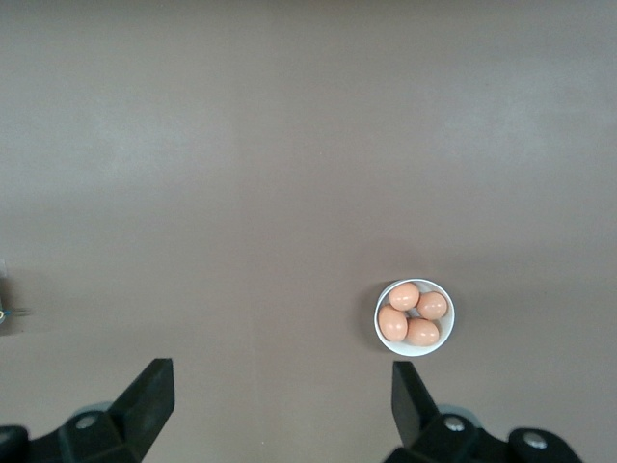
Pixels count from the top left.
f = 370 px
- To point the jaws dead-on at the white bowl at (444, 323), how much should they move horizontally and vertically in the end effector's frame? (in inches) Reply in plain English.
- The in-plane displacement from the gripper axis to the white bowl at (444, 323) amounts to 8.4 in right and 4.7 in down.
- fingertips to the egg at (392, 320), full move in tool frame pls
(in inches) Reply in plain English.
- Using the gripper's own axes, the move from the fingertips to the egg at (392, 320) is 5.3 in right, 4.4 in down and 14.6 in forward.
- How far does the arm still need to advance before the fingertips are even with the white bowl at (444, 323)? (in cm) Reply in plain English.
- The approach depth from the fingertips to the white bowl at (444, 323) is about 37.4 cm.
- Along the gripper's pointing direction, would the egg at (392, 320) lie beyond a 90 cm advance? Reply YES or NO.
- NO
